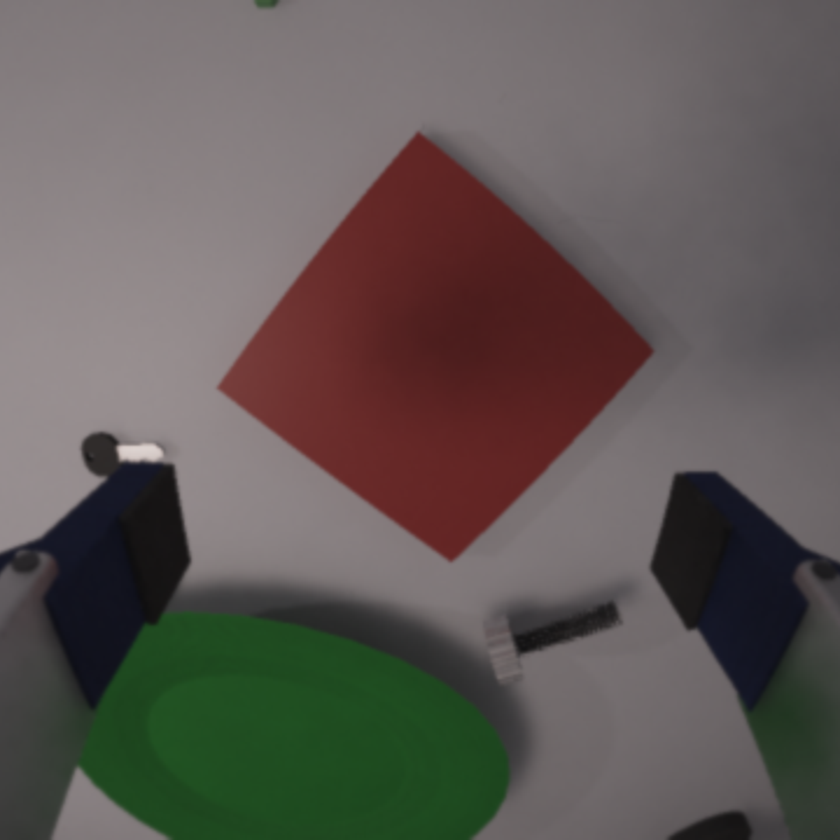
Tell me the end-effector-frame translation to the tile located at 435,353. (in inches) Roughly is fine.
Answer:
0 inches right; 1 inch up; 3 inches forward
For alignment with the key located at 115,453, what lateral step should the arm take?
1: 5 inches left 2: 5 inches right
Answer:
1
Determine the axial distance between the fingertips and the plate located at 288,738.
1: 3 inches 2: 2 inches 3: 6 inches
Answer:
1
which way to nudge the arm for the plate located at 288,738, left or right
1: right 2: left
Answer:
2
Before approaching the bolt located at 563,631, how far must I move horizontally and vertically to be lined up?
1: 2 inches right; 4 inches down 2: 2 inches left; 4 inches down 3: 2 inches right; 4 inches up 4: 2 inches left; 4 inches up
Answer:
1
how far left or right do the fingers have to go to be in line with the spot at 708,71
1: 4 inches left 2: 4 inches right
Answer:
2
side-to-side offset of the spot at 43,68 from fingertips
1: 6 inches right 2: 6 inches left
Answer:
2
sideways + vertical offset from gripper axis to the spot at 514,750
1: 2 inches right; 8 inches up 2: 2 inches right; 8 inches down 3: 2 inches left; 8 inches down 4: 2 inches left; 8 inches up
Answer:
2
